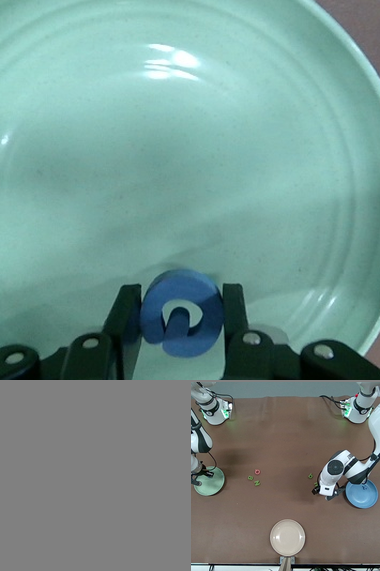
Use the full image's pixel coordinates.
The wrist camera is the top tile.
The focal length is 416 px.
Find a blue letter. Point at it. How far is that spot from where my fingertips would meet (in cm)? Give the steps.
Where the fingertips would meet: at (180, 306), depth ≈ 16.4 cm
Blue letter: at (178, 311), depth ≈ 14.4 cm
Forward = object depth - fingertip depth = 14.4 - 16.4 = -2.0 cm
Right of the fingertips ≈ 0.1 cm
Down from the fingertips ≈ -0.5 cm
Total distance = sqrt(forward^2 + right^2 + down^2) = sqrt((-2.0)^2 + 0.1^2 + (-0.5)^2) = 2.1 cm
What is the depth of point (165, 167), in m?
0.165
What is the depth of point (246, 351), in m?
0.111
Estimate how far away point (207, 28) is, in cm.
15.3
